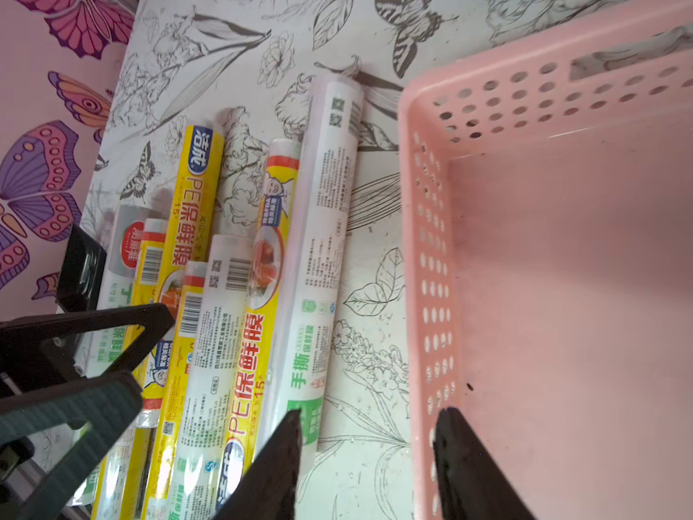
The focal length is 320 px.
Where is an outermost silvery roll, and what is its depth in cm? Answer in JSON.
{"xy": [295, 389], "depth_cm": 24.2}
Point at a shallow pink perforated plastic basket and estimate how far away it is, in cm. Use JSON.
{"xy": [619, 248], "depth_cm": 20.3}
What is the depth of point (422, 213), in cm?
19.6
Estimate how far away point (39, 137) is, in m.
0.524
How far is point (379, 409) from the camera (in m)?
0.255
